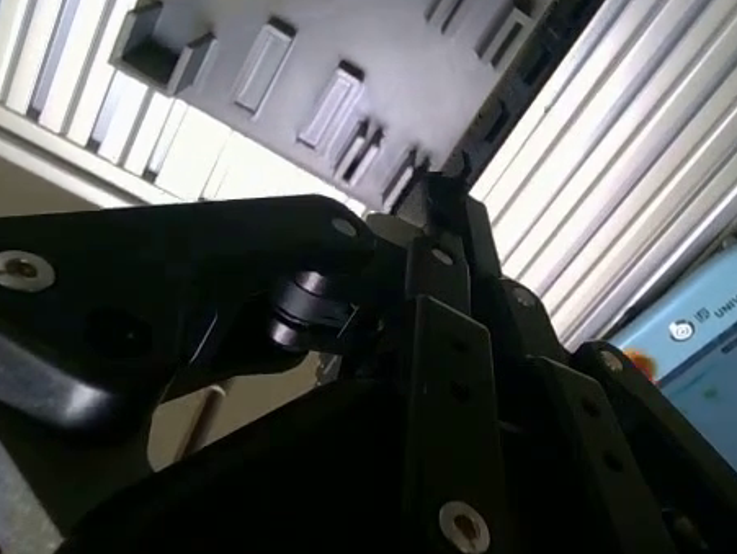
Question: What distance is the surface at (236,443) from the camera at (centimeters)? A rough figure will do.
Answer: 7 cm

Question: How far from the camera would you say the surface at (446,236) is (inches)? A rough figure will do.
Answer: 5 in

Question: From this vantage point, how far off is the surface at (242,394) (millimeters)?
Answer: 582 mm

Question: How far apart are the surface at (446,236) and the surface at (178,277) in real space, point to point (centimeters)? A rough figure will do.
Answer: 6 cm

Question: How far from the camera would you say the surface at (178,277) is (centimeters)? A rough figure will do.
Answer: 8 cm

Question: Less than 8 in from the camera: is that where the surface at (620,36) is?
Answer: no

